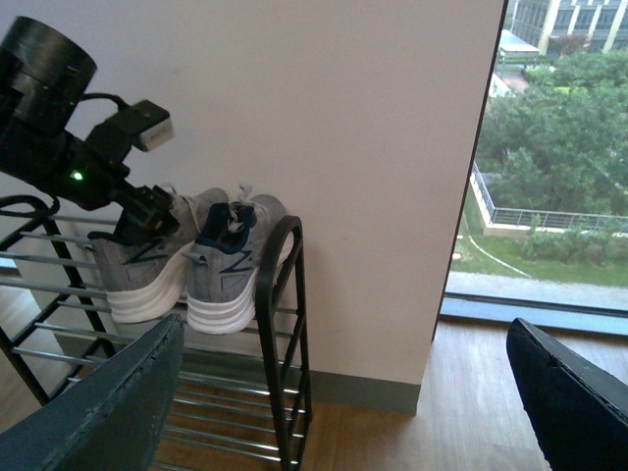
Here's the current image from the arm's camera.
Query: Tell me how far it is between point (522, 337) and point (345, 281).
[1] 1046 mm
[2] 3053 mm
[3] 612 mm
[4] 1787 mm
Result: 3
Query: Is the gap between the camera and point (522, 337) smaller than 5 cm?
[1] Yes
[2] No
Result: 2
